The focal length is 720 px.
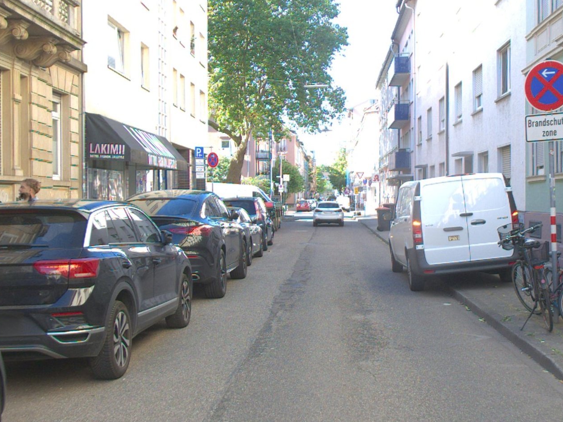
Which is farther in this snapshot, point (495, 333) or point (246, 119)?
point (246, 119)

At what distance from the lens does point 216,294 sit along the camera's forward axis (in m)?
11.5

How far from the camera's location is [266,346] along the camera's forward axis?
7651 millimetres

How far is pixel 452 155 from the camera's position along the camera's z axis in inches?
1148

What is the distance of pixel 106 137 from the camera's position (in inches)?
784

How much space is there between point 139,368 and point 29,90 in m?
10.8

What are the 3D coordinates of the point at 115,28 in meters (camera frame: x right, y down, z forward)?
(-5.19, -5.47, 23.17)

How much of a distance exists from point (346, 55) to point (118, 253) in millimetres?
56193

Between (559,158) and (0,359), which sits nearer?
(0,359)

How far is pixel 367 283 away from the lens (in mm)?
13449

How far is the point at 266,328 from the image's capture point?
29.1 feet

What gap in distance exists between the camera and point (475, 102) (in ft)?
80.8

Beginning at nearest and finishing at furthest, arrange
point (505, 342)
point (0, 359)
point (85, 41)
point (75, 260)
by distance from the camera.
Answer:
point (0, 359)
point (75, 260)
point (505, 342)
point (85, 41)

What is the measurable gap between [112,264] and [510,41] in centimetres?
1617

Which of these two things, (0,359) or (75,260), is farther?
(75,260)

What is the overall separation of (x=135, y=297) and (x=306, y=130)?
210 ft

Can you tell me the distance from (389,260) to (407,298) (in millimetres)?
7379

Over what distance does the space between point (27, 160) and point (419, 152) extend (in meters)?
27.1

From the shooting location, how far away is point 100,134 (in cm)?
1994

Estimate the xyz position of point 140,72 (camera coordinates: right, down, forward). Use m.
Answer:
(-4.81, -4.51, 25.16)

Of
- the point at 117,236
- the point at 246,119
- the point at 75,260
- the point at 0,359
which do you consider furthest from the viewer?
the point at 246,119

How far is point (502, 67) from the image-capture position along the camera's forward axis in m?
21.0

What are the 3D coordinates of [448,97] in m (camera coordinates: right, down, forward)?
(6.89, -4.49, 29.51)
